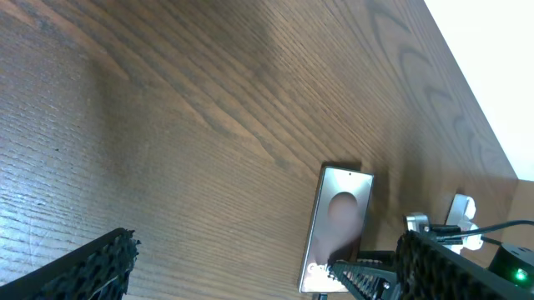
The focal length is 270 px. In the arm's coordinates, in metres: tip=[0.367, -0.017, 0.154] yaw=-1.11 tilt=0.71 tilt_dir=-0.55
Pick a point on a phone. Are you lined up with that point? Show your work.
Phone: pixel (344, 187)
Where the gripper would land, going straight down: (151, 173)
Error right in the picture: about 0.235 m
Error up in the picture: about -0.039 m
Picture right, in the arm's axes = (cos(yaw), sin(yaw)) = (cos(-1.11), sin(-1.11)) = (0.445, -0.896)
Picture up, in the arm's axes = (-sin(yaw), cos(yaw)) = (0.896, 0.445)
Move = error right * picture right + error up * picture up = 0.235 * (0.445, -0.896) + (-0.039) * (0.896, 0.445) = (0.070, -0.228) m
Target = tip + move = (0.367, -0.017) + (0.070, -0.228) = (0.437, -0.245) m
Distance to move = sqrt(0.070^2 + (-0.228)^2) = 0.239 m
Lined up (within 0.02 m)? 0.239 >= 0.02, so no
